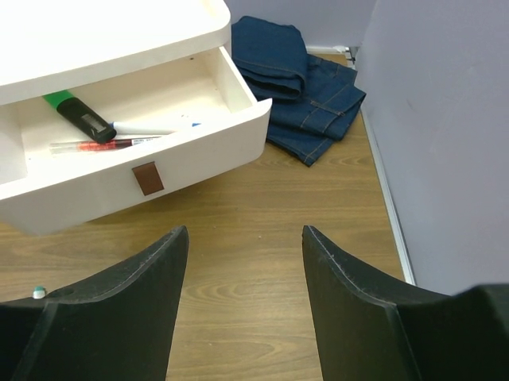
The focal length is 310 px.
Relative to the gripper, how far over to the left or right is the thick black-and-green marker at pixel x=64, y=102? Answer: 20.7 cm to the left.
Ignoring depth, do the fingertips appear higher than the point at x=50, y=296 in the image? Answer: Yes.
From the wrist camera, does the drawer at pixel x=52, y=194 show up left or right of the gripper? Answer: Left.
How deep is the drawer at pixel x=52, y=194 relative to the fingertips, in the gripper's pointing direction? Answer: 8.4 cm.
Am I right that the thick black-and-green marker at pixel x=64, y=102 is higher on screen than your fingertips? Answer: Yes.
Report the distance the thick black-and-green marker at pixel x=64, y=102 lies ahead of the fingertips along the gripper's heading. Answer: 21.9 cm.
